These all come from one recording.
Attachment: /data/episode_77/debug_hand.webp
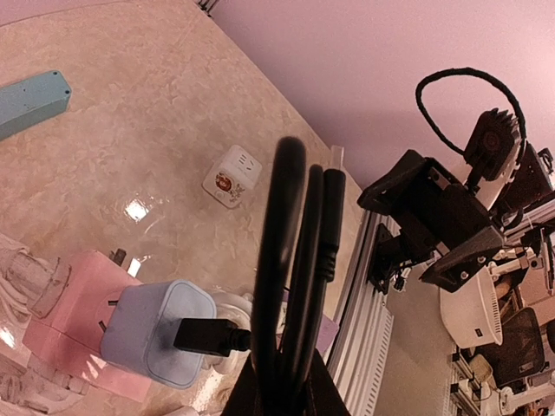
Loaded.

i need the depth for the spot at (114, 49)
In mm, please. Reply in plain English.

Close to 402 mm.

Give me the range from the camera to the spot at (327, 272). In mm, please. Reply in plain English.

Depth: 76 mm.

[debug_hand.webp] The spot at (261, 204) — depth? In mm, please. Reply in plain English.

490 mm or so.

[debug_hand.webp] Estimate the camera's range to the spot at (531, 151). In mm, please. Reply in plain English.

About 226 mm from the camera.

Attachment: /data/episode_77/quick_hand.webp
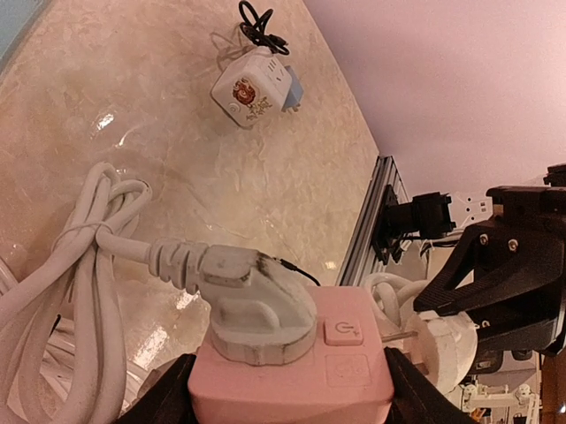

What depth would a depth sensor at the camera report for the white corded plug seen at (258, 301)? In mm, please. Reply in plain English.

Somewhere near 83 mm.

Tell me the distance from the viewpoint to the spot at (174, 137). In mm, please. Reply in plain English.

The depth is 254 mm.

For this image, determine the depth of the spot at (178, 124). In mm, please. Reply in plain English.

I'd estimate 260 mm.

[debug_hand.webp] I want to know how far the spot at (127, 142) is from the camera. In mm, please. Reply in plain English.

I'd estimate 359 mm.

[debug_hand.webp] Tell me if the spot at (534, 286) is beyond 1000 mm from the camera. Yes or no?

Yes.

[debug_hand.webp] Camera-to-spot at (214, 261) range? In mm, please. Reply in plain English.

381 mm from the camera.

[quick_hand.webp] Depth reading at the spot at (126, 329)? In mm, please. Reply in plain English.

It's roughly 191 mm from the lens.

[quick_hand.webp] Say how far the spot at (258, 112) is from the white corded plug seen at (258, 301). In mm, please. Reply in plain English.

Approximately 250 mm.

